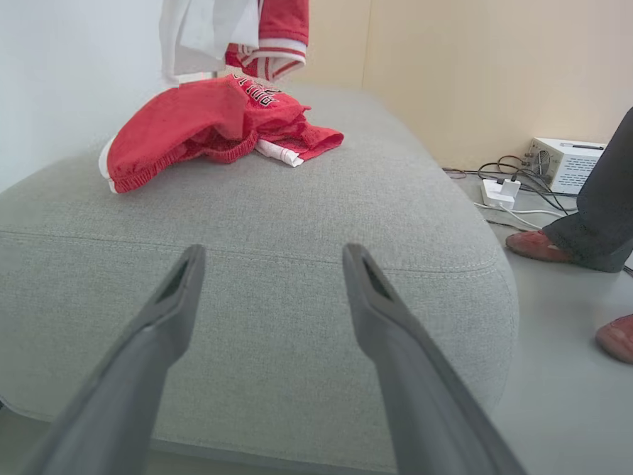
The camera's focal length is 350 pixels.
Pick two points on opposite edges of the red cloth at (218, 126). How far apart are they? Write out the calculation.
Physical size ≈ 8.5 cm
Edge pixels: (210, 79), (225, 163)
Size in the image = √((225 − 210)² + (163 − 79)²) = 85 px
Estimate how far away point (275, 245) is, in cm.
29.0
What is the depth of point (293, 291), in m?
0.277
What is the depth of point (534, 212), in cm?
106.8
